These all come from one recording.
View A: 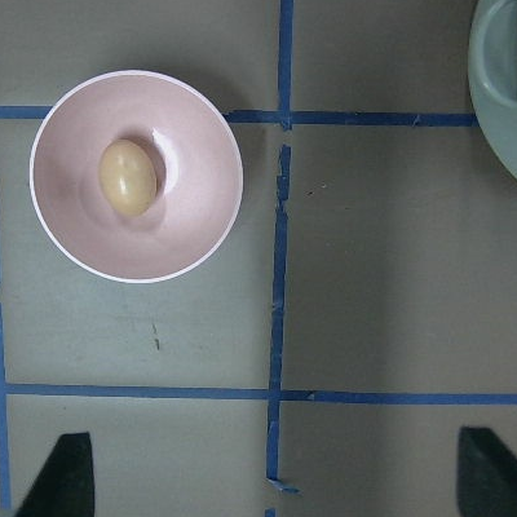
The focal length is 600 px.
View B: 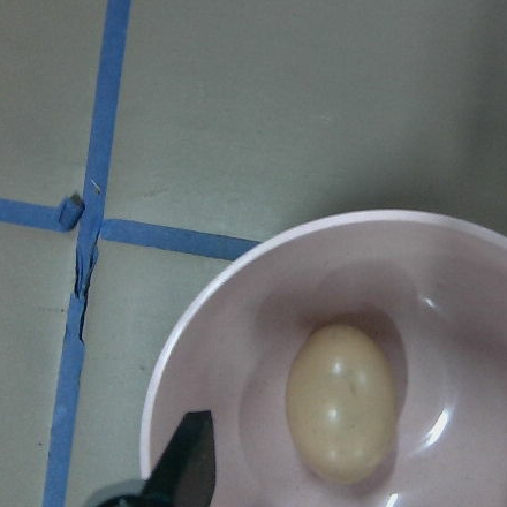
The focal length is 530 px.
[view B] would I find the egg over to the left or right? right
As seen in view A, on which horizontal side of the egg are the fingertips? right
